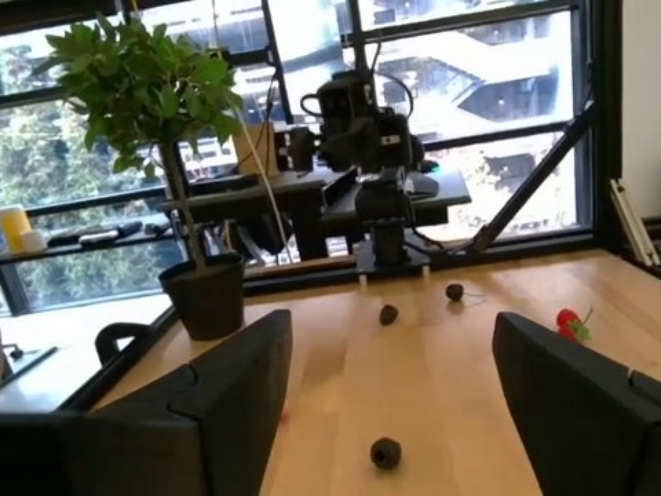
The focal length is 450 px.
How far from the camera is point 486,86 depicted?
10.372 ft

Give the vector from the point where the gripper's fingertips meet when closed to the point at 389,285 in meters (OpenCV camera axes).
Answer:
(0.080, 0.042, 0.617)

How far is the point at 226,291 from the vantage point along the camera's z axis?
630mm

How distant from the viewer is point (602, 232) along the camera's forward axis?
0.704 metres

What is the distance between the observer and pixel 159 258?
3.532m

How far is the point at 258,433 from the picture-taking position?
0.081 metres

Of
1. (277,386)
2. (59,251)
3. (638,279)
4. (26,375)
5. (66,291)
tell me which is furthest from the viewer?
(66,291)

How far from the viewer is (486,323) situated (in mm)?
536

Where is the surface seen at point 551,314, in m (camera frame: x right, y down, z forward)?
(0.269, 0.081, 0.525)

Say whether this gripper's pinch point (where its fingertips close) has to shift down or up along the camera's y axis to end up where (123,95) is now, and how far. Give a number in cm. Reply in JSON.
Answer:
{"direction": "up", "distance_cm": 20.0}

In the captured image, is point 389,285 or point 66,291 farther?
point 66,291

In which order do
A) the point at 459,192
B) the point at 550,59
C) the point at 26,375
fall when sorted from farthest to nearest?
the point at 550,59
the point at 26,375
the point at 459,192

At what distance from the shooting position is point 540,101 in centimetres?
314.1

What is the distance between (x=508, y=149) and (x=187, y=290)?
313.1cm

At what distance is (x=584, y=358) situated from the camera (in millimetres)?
75

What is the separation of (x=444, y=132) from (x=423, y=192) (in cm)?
243.9

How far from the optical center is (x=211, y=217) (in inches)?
44.85

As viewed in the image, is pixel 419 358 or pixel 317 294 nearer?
pixel 419 358

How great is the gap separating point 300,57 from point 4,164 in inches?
95.00

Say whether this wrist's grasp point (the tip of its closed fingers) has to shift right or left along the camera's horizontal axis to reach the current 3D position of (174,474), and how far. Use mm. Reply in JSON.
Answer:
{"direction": "left", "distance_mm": 34}

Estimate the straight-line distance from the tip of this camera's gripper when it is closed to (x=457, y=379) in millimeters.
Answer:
361

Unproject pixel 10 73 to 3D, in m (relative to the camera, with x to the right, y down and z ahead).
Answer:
(-2.339, -1.275, 3.380)

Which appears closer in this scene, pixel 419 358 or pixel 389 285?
pixel 419 358

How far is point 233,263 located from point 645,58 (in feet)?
10.174

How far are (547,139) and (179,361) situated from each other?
130.36 inches

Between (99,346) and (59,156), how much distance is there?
338.3 centimetres

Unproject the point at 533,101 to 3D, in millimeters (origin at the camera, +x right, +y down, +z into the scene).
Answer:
(1472, -1063, 3148)
